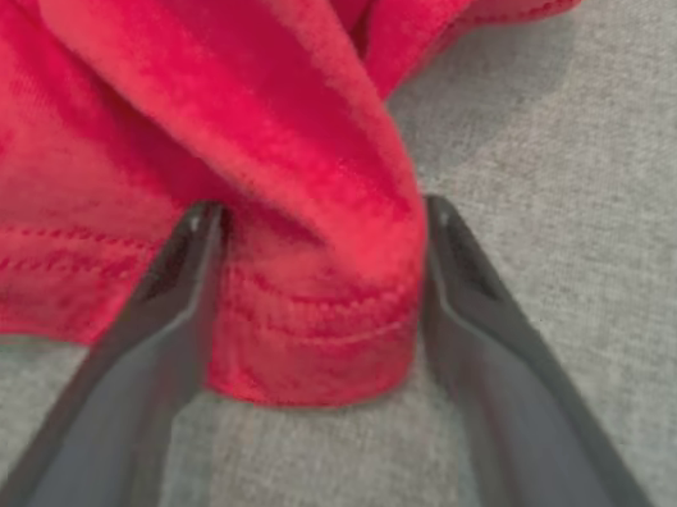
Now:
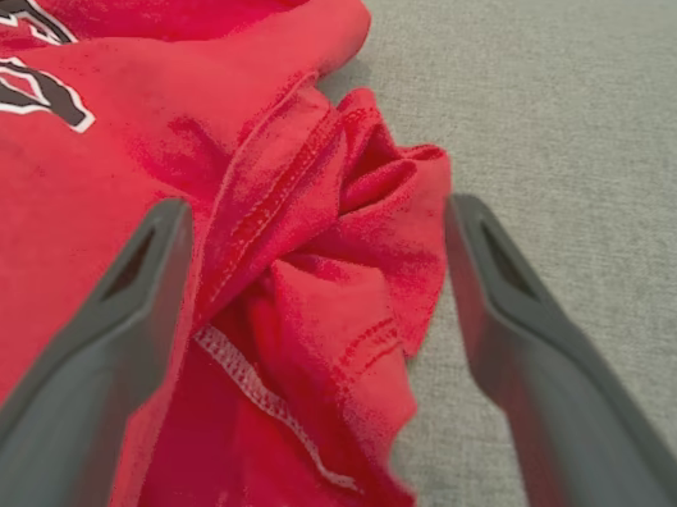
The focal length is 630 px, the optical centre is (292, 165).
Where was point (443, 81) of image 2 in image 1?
out of view
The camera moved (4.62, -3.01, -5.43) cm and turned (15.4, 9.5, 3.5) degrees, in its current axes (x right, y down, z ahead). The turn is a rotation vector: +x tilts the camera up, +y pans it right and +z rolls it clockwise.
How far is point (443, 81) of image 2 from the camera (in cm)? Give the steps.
Same point in image 1: out of view, so can't triangulate
Depth ≈ 25.9 cm
